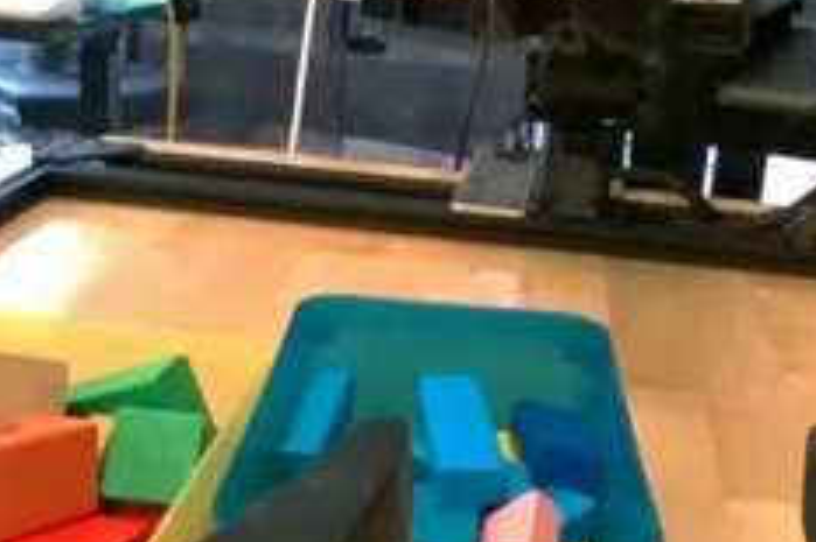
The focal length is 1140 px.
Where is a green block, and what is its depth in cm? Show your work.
Location: (155, 449)
Endpoints: (149, 500), (160, 410)
Span in pixels = √((160 - 149)² + (500 - 410)²) = 91 px
Actual span ≈ 2.9 cm
Distance = focal length · actual span / span in pixels = 1140 · 2.9 / 91 = 36.3 cm
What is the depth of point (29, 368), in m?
0.363
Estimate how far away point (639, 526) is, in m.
0.337
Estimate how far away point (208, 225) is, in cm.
74.6
